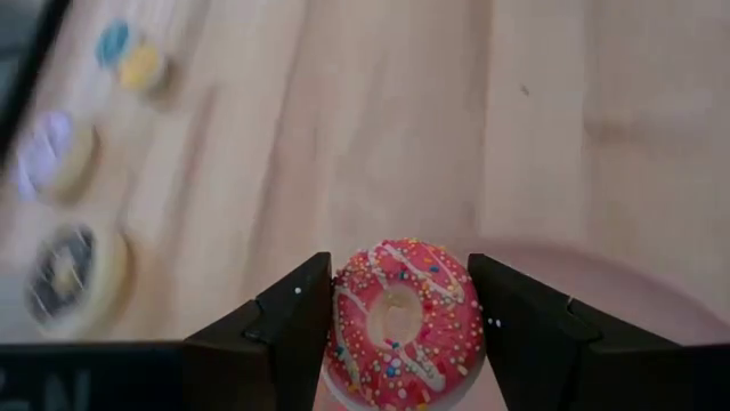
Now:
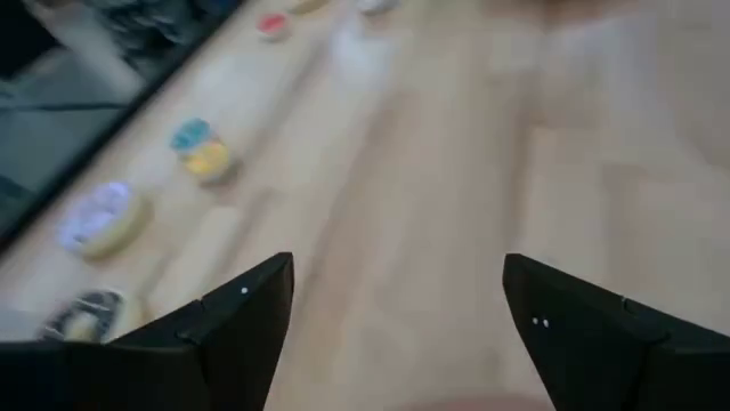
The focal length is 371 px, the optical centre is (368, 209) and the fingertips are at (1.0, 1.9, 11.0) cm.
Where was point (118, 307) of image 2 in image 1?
[94, 247]
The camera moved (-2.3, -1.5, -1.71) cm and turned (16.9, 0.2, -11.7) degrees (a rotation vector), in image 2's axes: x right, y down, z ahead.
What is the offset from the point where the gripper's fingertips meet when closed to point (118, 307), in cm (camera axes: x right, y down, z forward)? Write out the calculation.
Same point in image 1: (94, 247)
Lens distortion: small
With the camera's turn undone = (94, 247) rotated by (-16.9, -0.2, 11.7) degrees = (64, 302)
Disparity in x = 64 - 118 = -54 px
Pixels from centre = 64 - 368 = -304 px
Depth = (focal length * move right - pixels from centre * move ahead) / disparity = (371 * (-2.3) - (-304) * (-1.71)) / (-54) = (-853.3 - 519.84) / (-54) = -1373.14 / (-54) = 25.4 cm
Right of the camera: about -17.4 cm
Down from the camera: about 6.8 cm
Offset = (right, down, depth) - fingertips = (-17.4, 6.8, 25.4) - (1.0, 1.9, 11.0) = (-18.4, 4.9, 14.4) cm
Between the fingers? no
